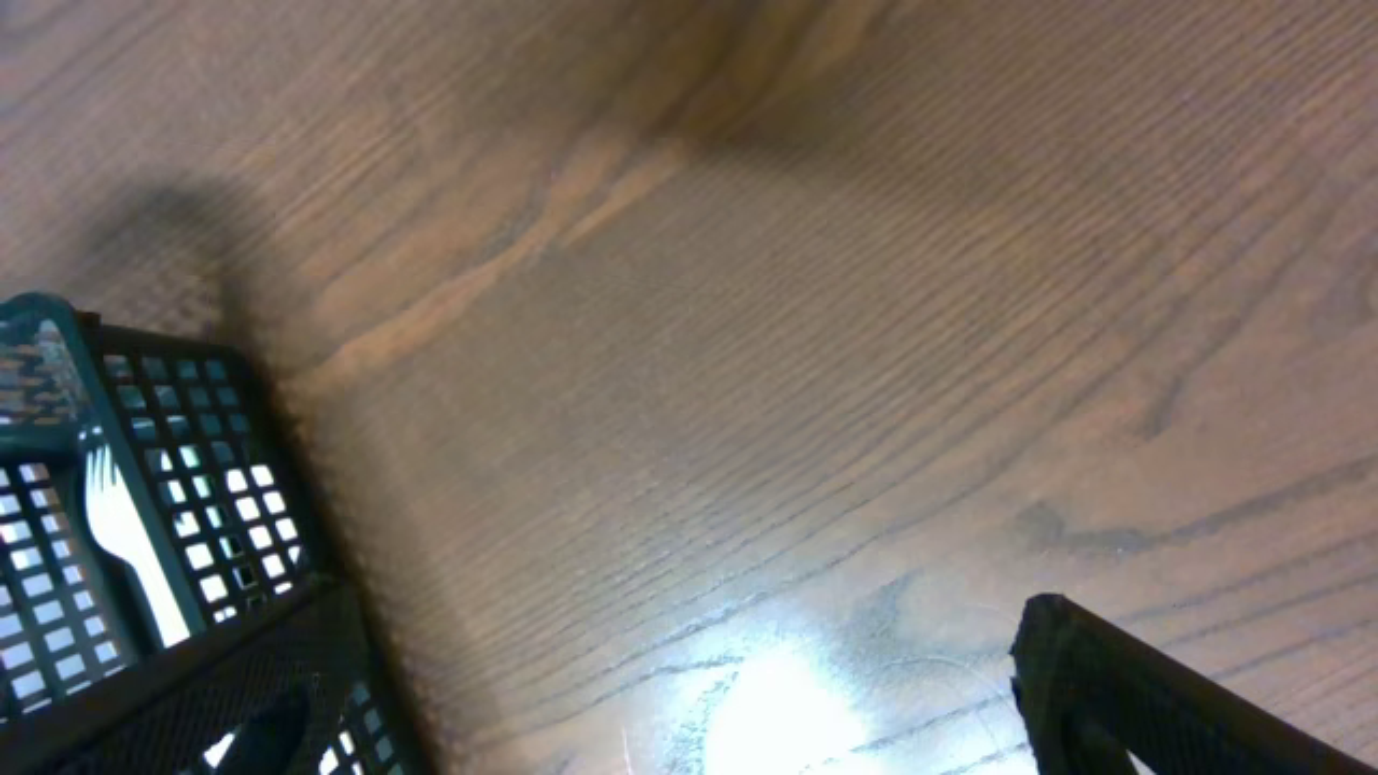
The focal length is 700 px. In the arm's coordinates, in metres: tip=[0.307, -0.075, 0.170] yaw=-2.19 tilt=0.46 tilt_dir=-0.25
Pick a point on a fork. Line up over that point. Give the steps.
Fork: pixel (113, 515)
Spot straight below the gripper: (764, 472)
Offset right in the image ≈ -0.293 m
Offset up in the image ≈ -0.028 m
Image right, in the arm's axes = (cos(yaw), sin(yaw)) = (cos(-2.19), sin(-2.19)) = (-0.580, -0.814)
Image up, in the arm's axes = (-sin(yaw), cos(yaw)) = (0.814, -0.580)
Move = offset right × image right + offset up × image up = -0.293 × (-0.580, -0.814) + (-0.028) × (0.814, -0.580) = (0.147, 0.255) m
Target = tip + move = (0.307, -0.075) + (0.147, 0.255) = (0.454, 0.180) m
Length of the move = √(0.147² + 0.255²) = 0.294 m
Lined up already (within 0.02 m)? 0.294 ≥ 0.02, so no
